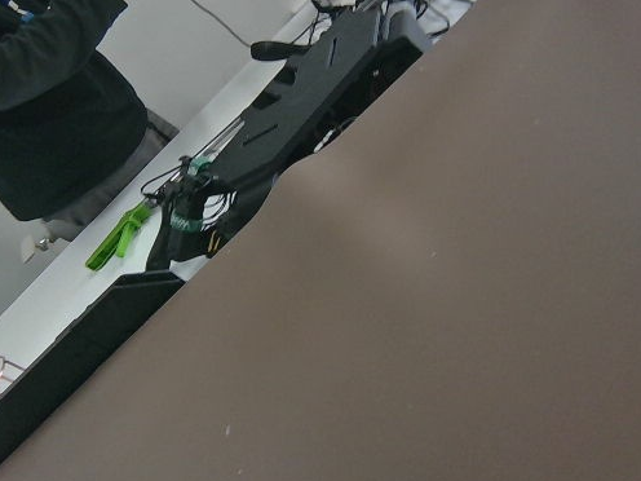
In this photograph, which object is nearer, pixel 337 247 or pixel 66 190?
pixel 337 247

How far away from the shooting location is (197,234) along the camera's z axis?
736mm

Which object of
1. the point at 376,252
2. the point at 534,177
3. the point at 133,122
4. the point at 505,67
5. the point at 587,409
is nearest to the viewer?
the point at 587,409

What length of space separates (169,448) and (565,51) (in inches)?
15.99

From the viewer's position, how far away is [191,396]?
0.47 metres

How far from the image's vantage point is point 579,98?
0.39m

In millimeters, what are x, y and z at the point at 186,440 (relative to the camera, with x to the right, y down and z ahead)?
(-99, 148, 444)

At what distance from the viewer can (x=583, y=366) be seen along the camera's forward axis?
0.28 metres

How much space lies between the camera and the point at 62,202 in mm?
1193

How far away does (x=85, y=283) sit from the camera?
41.35 inches

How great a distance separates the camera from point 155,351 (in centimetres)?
54.9

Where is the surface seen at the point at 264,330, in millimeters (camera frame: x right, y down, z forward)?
(-43, 69, 461)

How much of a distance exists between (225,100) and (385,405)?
90.6cm

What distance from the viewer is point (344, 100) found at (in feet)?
1.96

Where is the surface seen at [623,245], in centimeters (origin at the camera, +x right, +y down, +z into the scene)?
(15.3, 0.2, 30.8)

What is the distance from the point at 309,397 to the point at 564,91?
261 mm

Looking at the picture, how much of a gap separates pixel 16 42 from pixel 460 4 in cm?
73.9

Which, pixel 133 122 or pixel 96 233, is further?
pixel 133 122

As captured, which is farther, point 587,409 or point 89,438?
point 89,438

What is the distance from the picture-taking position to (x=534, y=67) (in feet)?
1.43

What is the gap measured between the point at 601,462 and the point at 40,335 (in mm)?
1005

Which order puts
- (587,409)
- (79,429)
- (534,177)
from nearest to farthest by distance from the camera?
(587,409), (534,177), (79,429)

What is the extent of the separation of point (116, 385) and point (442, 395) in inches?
13.74
